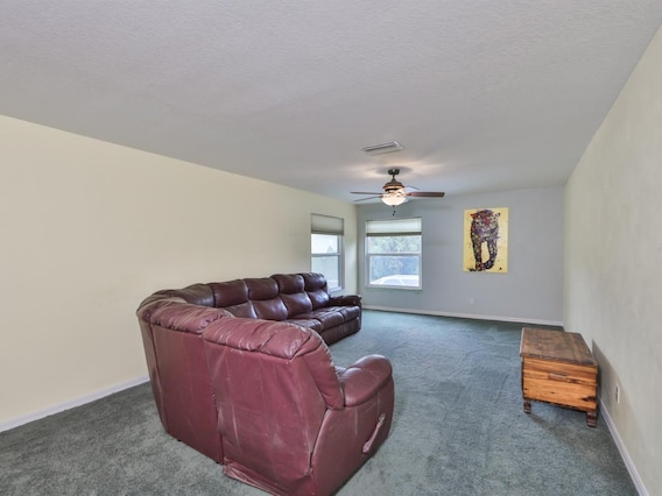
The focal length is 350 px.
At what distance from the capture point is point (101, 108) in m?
2.56

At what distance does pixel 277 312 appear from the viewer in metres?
4.78

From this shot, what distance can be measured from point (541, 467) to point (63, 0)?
352 cm

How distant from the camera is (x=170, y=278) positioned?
397cm

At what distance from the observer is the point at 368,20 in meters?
1.57

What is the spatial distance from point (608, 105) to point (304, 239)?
452 cm

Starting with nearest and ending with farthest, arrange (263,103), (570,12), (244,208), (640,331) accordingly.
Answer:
(570,12), (640,331), (263,103), (244,208)

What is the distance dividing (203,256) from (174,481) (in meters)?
2.72

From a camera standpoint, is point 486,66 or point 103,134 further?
point 103,134

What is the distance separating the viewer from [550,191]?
5.88 m

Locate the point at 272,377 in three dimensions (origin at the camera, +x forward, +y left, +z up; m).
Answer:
(1.70, 0.29, -0.64)

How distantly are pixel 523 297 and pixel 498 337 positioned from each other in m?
1.35

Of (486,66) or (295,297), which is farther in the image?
(295,297)

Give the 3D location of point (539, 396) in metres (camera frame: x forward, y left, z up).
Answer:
(2.80, -1.68, -1.20)

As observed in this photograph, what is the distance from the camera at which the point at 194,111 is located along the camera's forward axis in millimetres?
2614

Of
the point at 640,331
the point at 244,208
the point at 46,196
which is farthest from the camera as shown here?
the point at 244,208

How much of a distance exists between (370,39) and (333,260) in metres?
5.69

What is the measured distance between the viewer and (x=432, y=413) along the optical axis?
9.51 ft

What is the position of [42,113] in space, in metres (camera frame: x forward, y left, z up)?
(2.65, 2.22, 1.04)

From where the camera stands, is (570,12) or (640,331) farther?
(640,331)

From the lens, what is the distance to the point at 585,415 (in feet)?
9.22

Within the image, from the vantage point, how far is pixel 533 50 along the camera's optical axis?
5.93 feet

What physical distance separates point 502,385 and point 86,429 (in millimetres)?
3694
